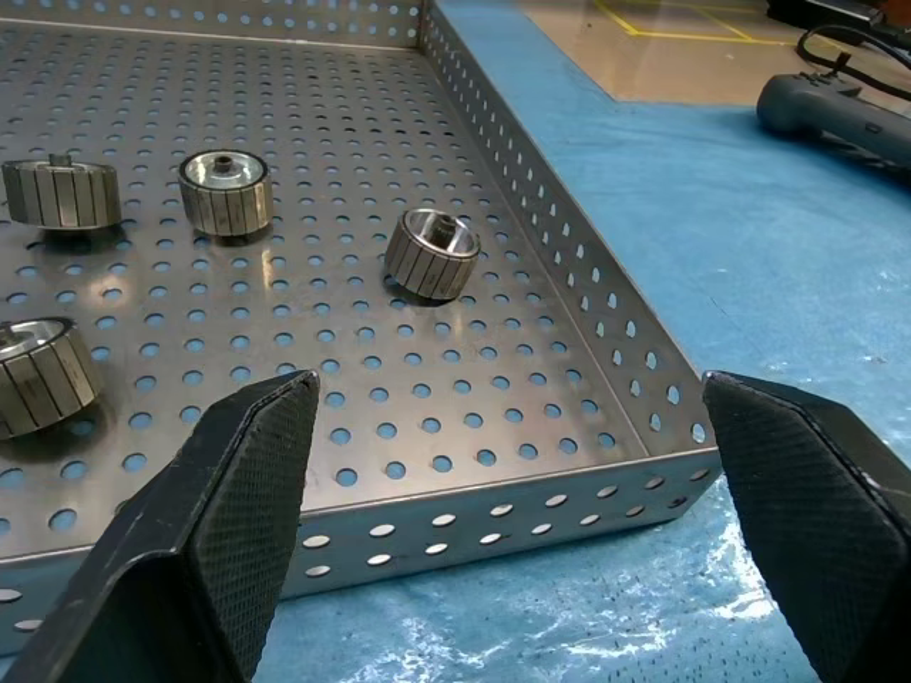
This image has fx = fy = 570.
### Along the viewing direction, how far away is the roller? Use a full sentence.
The roller lies at roughly 21.3 cm from the camera.

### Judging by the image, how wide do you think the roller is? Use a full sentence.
The physical width of the roller comes out to 3.5 cm.

